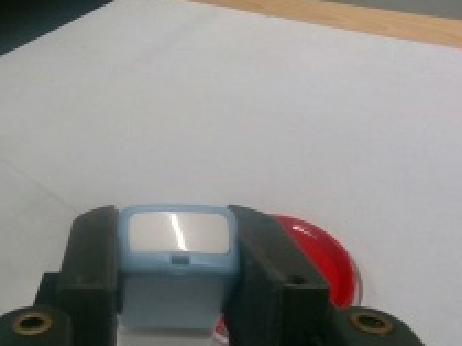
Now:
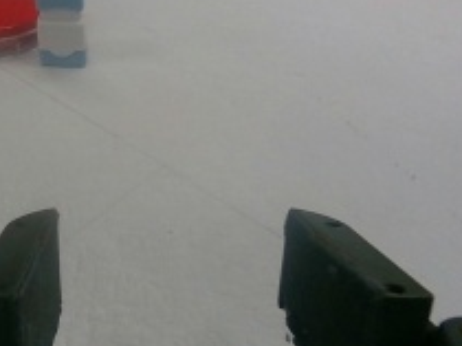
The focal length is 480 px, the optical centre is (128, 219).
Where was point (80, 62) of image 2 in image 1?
out of view
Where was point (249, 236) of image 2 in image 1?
out of view
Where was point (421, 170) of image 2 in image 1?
out of view
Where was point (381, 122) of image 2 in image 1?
out of view
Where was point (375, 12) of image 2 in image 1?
out of view
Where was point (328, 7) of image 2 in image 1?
out of view
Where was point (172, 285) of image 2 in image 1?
out of view
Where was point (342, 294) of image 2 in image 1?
on the gripper
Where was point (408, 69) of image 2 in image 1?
out of view
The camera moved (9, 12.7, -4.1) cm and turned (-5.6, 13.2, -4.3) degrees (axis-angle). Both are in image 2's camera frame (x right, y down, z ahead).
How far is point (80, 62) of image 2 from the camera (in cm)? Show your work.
Match in image 1: out of view, so can't triangulate
Depth ≈ 25.3 cm
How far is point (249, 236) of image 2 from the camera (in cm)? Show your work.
Match in image 1: out of view, so can't triangulate
Depth ≈ 18.1 cm
